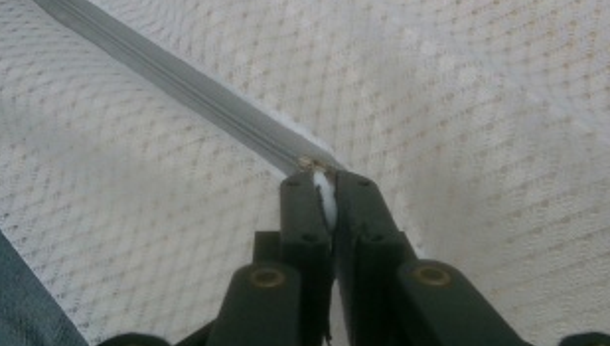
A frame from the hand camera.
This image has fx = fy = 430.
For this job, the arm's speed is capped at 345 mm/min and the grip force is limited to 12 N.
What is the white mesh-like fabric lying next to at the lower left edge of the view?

A dark blue-grey surface

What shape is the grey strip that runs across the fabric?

It is a long, narrow, straight band.

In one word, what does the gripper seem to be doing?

Zipping

Which object has the greater depth, the surface at 370,259 or the surface at 162,208? Return JSON.

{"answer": "surface at 162,208"}

how far away is the surface at 609,234 from the closed zipper near 154,64
(in inches) Return JSON.

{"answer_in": 6.6}

closer to camera: the surface at 549,269 or the closed zipper near 154,64? Return JSON.

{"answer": "surface at 549,269"}

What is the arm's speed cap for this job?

The arm's speed is capped at 345 mm/min.

